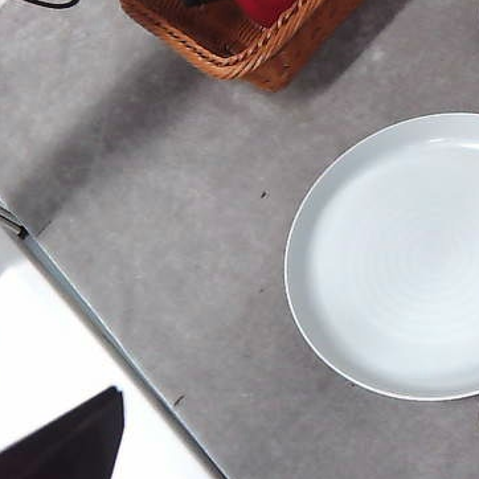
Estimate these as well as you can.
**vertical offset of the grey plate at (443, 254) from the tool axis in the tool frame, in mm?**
down: 57 mm

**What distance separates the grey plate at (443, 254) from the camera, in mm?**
365 mm

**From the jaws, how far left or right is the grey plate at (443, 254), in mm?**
right: 86 mm

